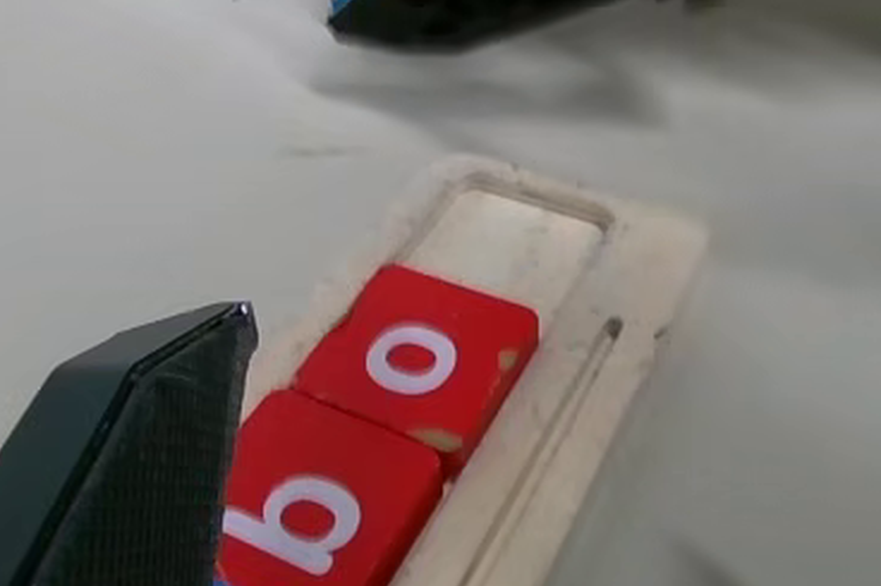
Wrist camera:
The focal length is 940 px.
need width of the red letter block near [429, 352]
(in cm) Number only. 3.1
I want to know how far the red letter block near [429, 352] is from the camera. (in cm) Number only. 16.0
